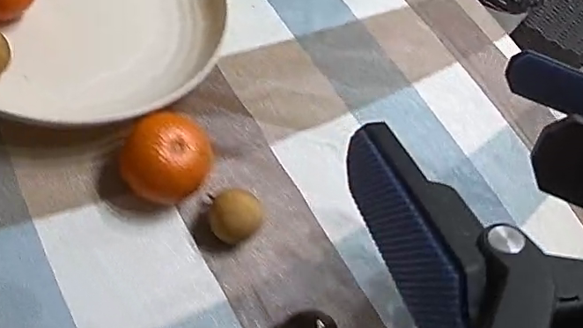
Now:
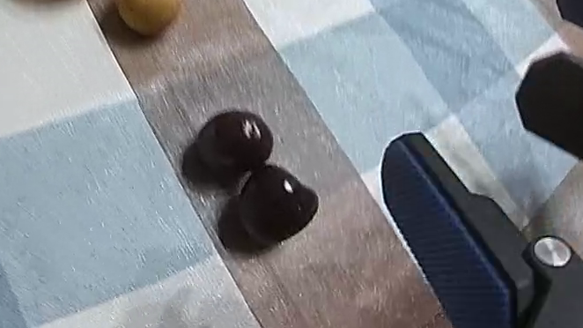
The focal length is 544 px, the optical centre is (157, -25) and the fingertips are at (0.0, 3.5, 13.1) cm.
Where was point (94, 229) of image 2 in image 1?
out of view
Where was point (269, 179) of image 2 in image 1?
out of view
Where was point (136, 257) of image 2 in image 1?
out of view
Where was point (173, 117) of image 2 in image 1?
[256, 312]
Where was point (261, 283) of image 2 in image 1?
out of view
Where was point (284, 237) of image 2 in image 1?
out of view
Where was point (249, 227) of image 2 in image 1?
out of view
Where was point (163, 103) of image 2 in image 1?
[247, 301]
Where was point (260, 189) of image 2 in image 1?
out of view
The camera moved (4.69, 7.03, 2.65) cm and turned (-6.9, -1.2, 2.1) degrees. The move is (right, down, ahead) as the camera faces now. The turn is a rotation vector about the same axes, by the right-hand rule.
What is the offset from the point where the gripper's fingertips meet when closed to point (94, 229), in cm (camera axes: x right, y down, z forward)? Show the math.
In image 1: out of view, so can't triangulate
Depth by eye ≈ 15.8 cm
Right of the camera ≈ -2.0 cm
Down from the camera ≈ 8.1 cm
From the fingertips = (right, down, depth) - fingertips = (-2.0, 8.1, 15.8) - (0.0, 3.5, 13.1) = (-2.0, 4.6, 2.7) cm
Is that point where the fingertips would close? no
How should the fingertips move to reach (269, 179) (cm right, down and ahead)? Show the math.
In image 1: out of view, so can't triangulate
Depth by eye ≈ 15.9 cm
Right of the camera ≈ 3.5 cm
Down from the camera ≈ 6.4 cm
From the fingertips = (right, down, depth) - fingertips = (3.5, 6.4, 15.9) - (0.0, 3.5, 13.1) = (3.5, 2.9, 2.8) cm
Is that point where the fingertips would close? no
